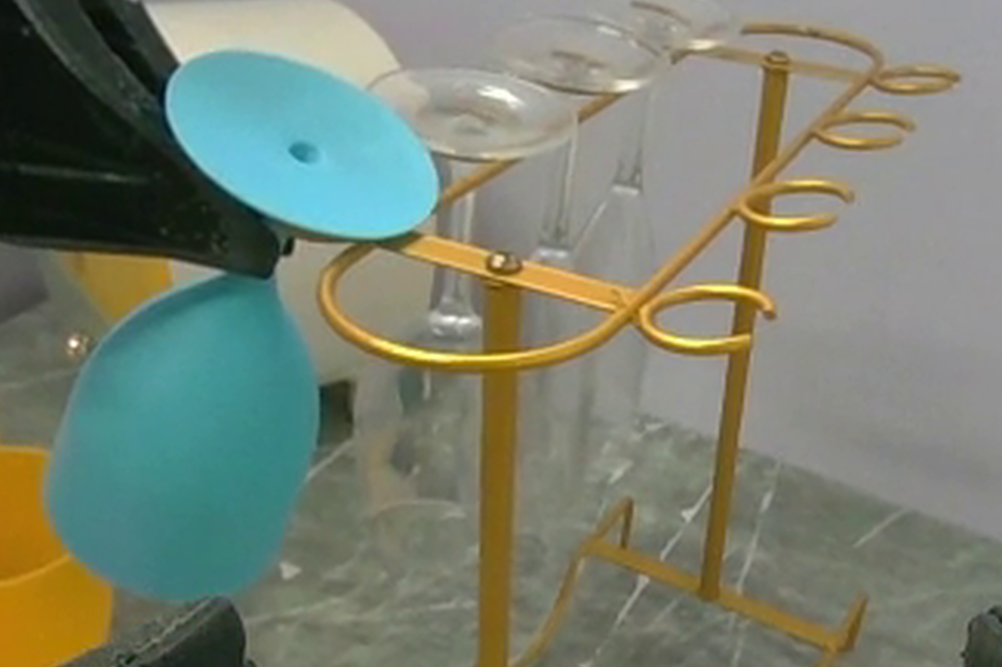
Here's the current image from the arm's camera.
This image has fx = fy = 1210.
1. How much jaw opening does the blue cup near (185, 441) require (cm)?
7cm
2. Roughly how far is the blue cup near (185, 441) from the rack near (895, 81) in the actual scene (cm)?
30cm
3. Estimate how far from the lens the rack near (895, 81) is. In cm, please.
47cm
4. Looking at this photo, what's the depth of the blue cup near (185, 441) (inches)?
14in
